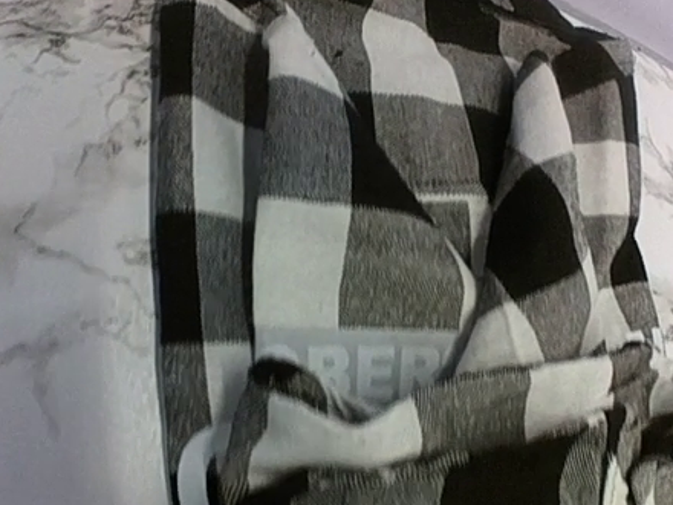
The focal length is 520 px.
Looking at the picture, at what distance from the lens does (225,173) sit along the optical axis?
0.14 m

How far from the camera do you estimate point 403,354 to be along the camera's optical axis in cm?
13.7

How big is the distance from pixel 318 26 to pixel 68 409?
0.15 meters

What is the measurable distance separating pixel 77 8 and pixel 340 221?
0.404 feet

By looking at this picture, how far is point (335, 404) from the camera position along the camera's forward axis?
0.13 m

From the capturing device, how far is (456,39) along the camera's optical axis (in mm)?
208

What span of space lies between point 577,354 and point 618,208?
0.295 feet

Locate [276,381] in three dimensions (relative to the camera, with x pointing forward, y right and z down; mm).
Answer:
(118, -14, 30)

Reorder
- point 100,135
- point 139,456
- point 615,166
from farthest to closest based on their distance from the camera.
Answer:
point 615,166 > point 100,135 > point 139,456

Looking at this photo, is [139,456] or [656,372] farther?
[656,372]

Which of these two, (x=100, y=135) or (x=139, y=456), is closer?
(x=139, y=456)

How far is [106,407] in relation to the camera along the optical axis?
12.7 centimetres

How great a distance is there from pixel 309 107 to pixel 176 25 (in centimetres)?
5.4

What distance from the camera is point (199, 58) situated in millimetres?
145

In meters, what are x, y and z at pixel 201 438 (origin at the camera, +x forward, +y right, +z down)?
(0.117, -0.033, 0.045)

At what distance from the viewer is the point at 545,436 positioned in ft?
0.43

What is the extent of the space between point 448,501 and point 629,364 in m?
0.08

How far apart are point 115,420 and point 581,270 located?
14.9 cm

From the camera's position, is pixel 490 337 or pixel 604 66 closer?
pixel 490 337

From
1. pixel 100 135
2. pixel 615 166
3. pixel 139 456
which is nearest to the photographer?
pixel 139 456

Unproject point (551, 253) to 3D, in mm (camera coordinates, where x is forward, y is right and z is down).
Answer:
(153, 67, -1)

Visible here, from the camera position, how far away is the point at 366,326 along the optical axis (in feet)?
0.44

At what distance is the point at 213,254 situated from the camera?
0.13m
